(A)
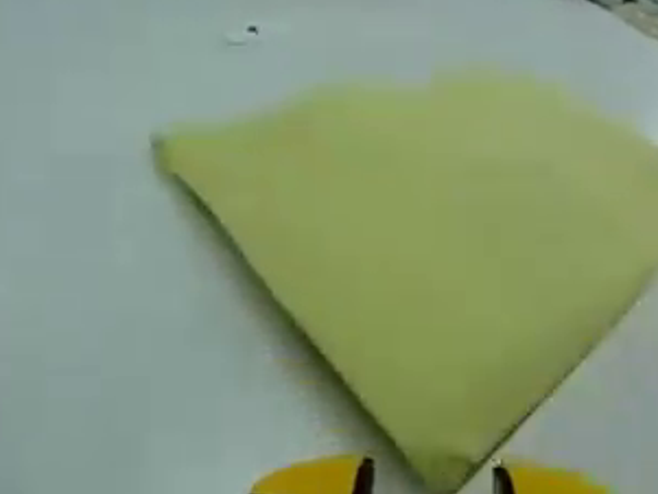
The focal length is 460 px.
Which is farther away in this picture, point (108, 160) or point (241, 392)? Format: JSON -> {"estimate": "point (108, 160)"}
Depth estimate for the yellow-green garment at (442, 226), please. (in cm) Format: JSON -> {"estimate_cm": 22.3}
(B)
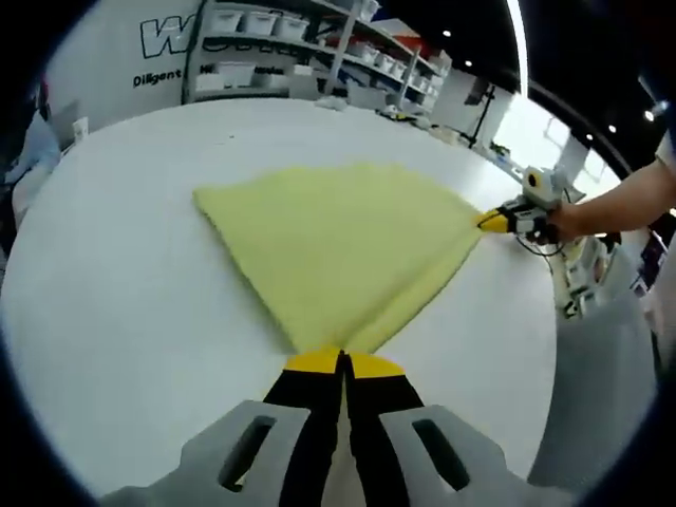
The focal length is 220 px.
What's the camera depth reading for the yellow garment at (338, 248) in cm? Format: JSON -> {"estimate_cm": 18.8}
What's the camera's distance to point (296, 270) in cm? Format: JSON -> {"estimate_cm": 15.8}
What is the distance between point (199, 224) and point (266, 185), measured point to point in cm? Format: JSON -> {"estimate_cm": 9.1}
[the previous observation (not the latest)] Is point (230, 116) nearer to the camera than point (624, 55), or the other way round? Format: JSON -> {"estimate": "point (230, 116)"}
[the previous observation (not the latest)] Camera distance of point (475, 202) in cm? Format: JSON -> {"estimate_cm": 24.3}
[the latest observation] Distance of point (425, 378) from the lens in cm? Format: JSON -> {"estimate_cm": 12.4}
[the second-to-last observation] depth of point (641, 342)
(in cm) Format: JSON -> {"estimate_cm": 18.9}
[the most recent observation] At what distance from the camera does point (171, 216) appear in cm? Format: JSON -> {"estimate_cm": 16.3}
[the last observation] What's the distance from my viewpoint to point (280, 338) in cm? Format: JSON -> {"estimate_cm": 12.2}
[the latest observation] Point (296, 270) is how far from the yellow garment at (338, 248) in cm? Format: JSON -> {"estimate_cm": 4.5}
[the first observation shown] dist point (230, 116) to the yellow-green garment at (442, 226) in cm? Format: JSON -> {"estimate_cm": 14.1}
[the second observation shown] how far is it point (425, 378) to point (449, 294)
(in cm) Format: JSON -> {"estimate_cm": 8.9}
